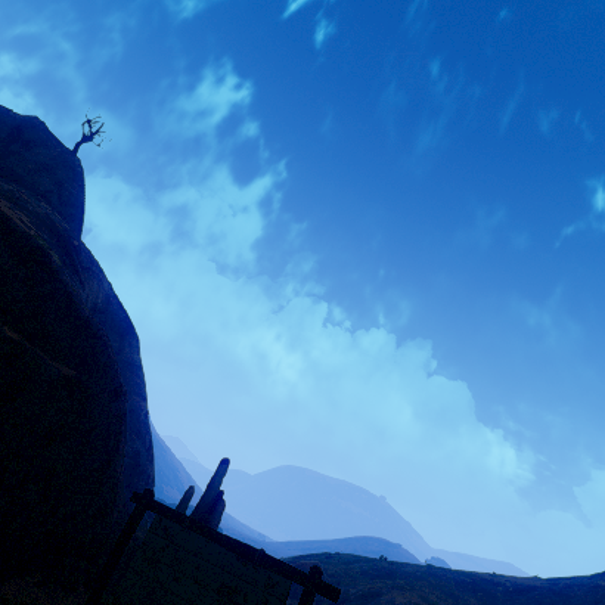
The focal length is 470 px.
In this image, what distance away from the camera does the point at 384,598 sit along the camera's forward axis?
32.0 m

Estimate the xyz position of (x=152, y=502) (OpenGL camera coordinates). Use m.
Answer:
(-2.24, -2.96, -7.57)

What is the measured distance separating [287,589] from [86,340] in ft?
33.9

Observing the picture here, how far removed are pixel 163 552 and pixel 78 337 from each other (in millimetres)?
8709

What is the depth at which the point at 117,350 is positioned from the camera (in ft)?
105

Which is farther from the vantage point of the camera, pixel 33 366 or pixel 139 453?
pixel 139 453

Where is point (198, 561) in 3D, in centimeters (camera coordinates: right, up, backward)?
(-139, -345, -684)

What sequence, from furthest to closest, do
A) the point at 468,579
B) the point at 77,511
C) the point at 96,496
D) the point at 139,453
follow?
1. the point at 468,579
2. the point at 139,453
3. the point at 96,496
4. the point at 77,511

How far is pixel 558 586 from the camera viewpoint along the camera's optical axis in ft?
125

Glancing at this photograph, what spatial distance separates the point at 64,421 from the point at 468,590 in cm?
3819

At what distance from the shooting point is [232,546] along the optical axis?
6.79 meters

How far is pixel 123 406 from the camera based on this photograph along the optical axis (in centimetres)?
1401

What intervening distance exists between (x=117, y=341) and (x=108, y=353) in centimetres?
1889

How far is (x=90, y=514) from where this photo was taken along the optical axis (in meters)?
12.1

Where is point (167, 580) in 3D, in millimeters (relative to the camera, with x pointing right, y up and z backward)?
(-1799, -3684, -6843)

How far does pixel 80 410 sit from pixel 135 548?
602 cm

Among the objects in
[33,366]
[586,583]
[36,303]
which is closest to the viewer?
[33,366]

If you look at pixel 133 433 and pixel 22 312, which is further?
pixel 133 433

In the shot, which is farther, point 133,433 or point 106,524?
point 133,433

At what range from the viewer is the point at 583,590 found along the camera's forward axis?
35.4 m

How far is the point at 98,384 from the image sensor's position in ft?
43.3

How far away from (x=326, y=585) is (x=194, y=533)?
2060mm

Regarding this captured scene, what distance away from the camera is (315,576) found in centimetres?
613
